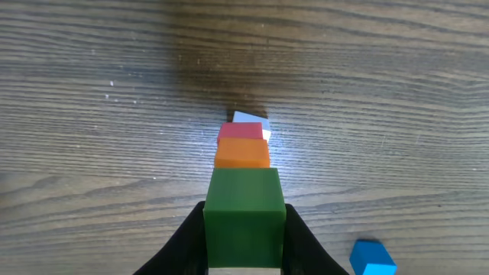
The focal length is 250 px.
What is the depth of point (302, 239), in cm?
7.3
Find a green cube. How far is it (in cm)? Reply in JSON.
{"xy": [244, 200], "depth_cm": 8.5}
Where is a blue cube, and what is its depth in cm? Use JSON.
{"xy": [373, 258], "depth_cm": 21.4}
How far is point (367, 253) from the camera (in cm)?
21.9
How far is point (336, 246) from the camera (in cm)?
23.3
